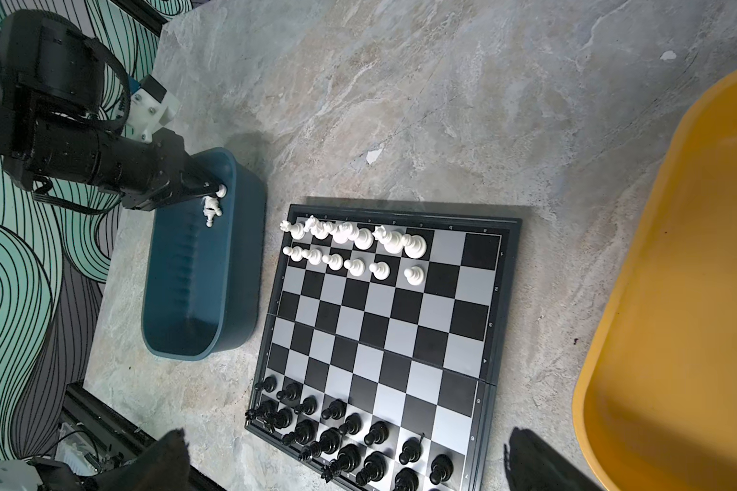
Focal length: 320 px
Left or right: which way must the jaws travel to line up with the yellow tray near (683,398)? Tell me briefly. Right.
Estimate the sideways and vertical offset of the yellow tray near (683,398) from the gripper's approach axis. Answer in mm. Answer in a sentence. The gripper should go 220 millimetres to the right and 80 millimetres down.
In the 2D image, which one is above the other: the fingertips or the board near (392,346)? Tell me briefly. The board near (392,346) appears above the fingertips in the 2D image.
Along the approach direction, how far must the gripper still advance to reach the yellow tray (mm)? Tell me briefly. It's 86 millimetres.
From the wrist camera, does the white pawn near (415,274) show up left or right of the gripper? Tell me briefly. For the white pawn near (415,274), it's right.
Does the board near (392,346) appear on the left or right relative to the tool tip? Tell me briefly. Right, that's it.
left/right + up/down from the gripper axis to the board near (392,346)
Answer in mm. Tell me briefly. It's 44 millimetres to the right and 109 millimetres down.
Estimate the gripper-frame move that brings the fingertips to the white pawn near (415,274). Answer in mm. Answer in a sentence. Go 63 millimetres to the right, 48 millimetres down and 187 millimetres forward.
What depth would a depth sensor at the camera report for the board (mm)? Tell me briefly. Approximately 296 millimetres.
